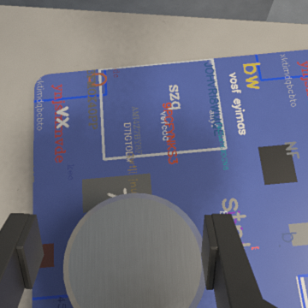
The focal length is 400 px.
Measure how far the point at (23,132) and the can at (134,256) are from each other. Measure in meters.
about 0.133 m
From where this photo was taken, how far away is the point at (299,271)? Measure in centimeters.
about 25.9 cm
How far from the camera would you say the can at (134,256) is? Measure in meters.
about 0.231 m
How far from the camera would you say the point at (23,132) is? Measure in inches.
about 11.7 in
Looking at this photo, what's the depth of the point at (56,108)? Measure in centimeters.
about 30.0 cm
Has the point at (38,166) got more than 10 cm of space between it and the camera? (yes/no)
yes
